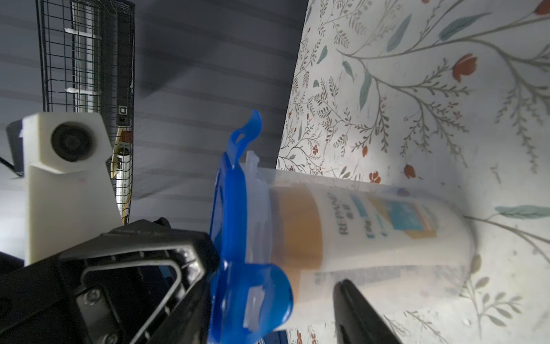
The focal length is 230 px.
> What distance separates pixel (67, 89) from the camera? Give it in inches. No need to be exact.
That's 15 inches.
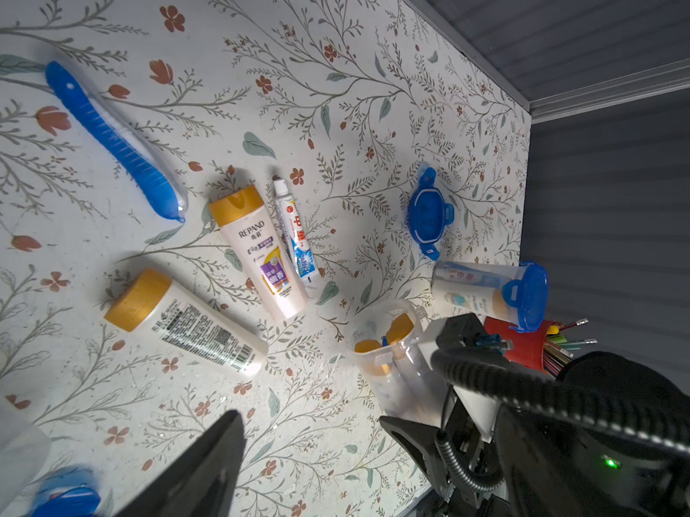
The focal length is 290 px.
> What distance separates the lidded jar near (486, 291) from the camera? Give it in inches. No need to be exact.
That's 15 inches.
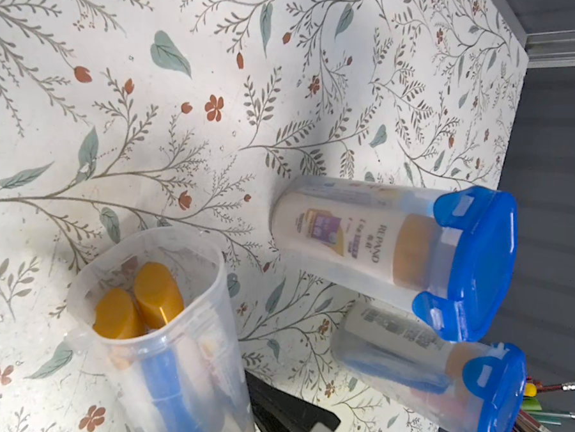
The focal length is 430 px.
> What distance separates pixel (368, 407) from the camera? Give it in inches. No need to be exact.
That's 21 inches.
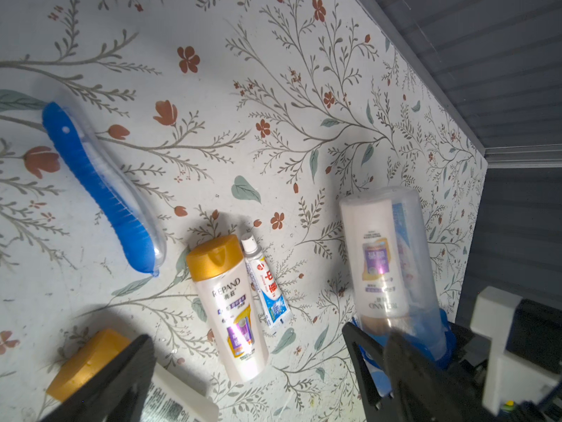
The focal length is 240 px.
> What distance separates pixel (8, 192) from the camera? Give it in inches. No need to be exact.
That's 5 inches.
